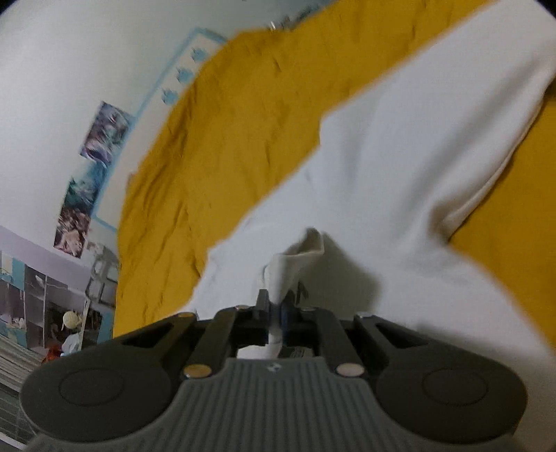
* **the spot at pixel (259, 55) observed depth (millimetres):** 1092
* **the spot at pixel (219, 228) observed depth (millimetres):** 514
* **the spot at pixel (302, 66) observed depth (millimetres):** 532
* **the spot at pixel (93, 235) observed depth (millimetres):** 1834
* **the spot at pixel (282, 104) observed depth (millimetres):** 516
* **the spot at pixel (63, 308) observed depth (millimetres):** 1889
